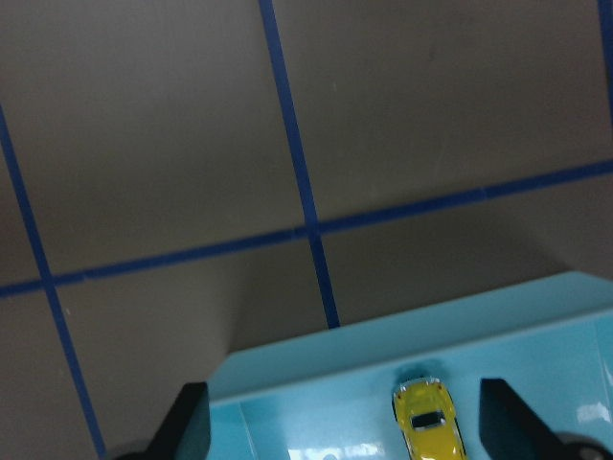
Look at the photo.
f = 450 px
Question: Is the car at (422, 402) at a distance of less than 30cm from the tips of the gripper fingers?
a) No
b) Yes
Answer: b) Yes

